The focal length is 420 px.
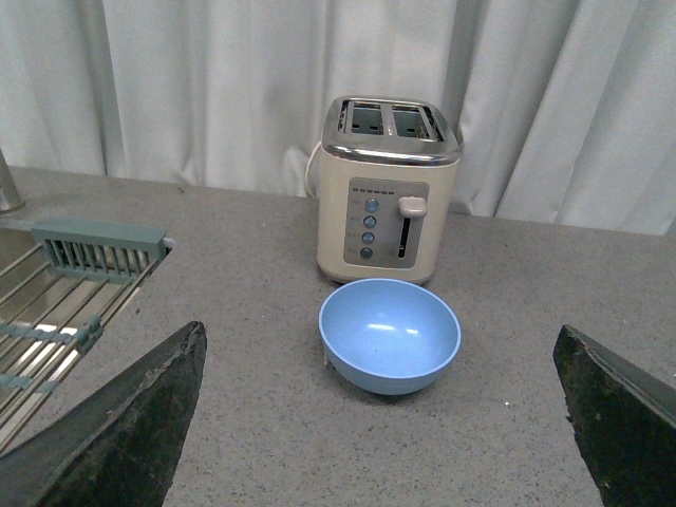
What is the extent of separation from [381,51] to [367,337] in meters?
0.42

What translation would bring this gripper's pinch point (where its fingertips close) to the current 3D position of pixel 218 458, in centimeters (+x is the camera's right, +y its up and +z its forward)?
(-10.5, -13.9, 23.5)

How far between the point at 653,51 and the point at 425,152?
39.7cm

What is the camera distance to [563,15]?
562 millimetres

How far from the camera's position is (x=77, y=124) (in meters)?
0.73

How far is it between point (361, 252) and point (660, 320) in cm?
38.4

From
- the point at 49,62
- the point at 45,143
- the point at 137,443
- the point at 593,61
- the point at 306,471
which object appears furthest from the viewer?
the point at 45,143

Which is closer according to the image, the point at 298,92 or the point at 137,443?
the point at 137,443

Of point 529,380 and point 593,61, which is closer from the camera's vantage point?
point 529,380

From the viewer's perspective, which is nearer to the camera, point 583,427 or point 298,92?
point 583,427

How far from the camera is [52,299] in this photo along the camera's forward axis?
0.59 meters

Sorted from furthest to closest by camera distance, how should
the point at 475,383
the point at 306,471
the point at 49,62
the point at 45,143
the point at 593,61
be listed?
the point at 45,143 → the point at 49,62 → the point at 593,61 → the point at 475,383 → the point at 306,471

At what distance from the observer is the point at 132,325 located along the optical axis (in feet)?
1.50

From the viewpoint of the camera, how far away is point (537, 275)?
0.58 meters

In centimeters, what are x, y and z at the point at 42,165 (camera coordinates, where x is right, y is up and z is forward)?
(-55.3, 17.7, 78.3)

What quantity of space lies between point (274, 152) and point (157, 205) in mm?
212

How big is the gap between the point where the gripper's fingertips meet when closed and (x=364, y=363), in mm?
337

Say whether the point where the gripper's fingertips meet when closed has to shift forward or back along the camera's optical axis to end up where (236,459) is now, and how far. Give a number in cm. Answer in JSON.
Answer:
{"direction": "forward", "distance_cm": 23.5}

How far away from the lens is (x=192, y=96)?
2.278 ft

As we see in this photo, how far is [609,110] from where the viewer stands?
61.4 cm

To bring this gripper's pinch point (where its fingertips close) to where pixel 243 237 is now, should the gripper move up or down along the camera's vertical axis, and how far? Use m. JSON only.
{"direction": "up", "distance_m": 0.055}

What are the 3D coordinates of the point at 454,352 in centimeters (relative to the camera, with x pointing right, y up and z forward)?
(10.3, -8.1, 37.1)

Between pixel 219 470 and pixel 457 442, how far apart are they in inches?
7.87

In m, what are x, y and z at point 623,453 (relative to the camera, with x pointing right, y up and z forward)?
(0.053, -0.036, 0.077)

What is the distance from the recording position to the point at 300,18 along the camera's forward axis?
0.61 m

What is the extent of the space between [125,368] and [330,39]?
0.52 m

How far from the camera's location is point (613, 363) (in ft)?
0.27
